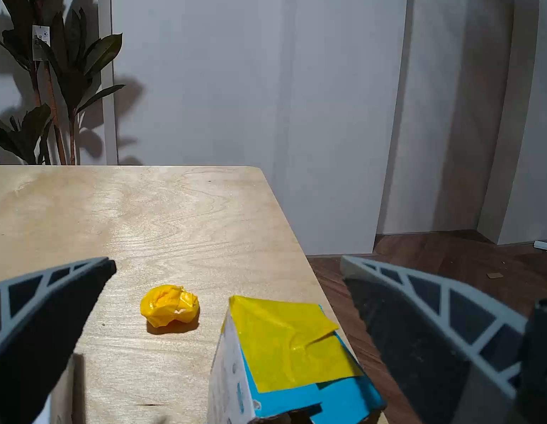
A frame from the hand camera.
Query: Which one is deeper in the image, the box at (287,356) or the ball at (171,307)?
Result: The ball
Query: Please estimate how far the box at (287,356) lies from the ball at (171,307).
Result: 10 centimeters
Query: I want to know how far the spot at pixel (60,9) is from the camera.
Result: 111 centimeters
Query: Can you tell how much farther the camera is from the spot at pixel (429,251) than from the spot at pixel (326,32)?
Result: 51 centimeters
Query: Compute the depth of the spot at pixel (192,156) in camera coordinates.
Result: 166 centimeters
